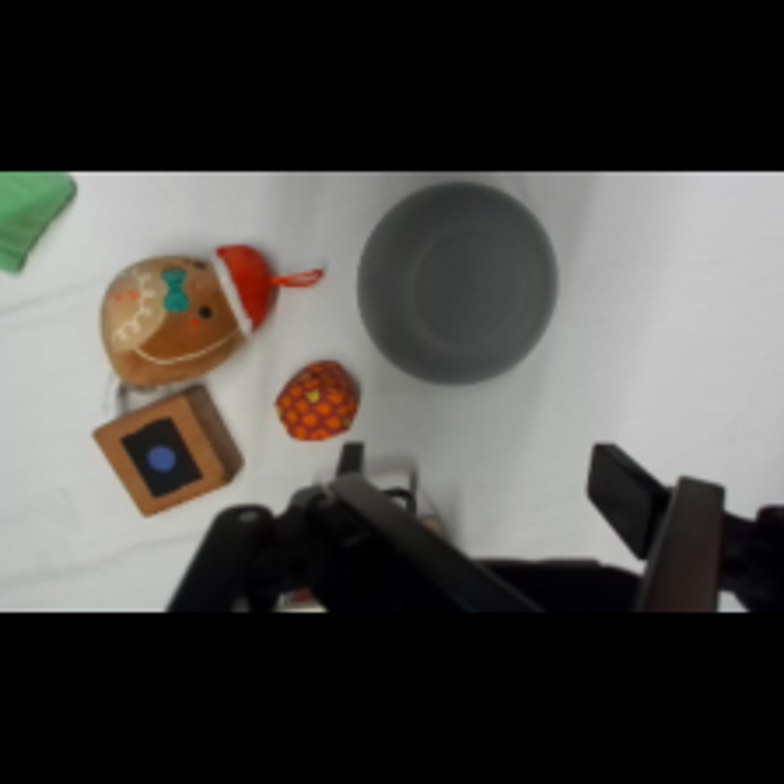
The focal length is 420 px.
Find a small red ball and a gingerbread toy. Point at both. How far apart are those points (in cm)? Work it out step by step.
Small red ball: at (316, 400), depth: about 34.4 cm
Gingerbread toy: at (176, 316), depth: about 29.9 cm
Gap in the image plane: about 10.9 cm
Depth gap = 34.4 - 29.9 = 4.5 cm
Distance = sqrt(gap in the image plane^2 + depth gap^2) = sqrt(10.9^2 + 4.5^2) = 11.8 cm
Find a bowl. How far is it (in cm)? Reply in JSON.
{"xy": [460, 281], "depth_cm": 32.0}
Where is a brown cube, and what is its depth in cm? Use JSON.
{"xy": [166, 449], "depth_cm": 36.2}
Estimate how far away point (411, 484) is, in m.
0.42
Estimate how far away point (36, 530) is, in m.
0.41
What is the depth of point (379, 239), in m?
0.34
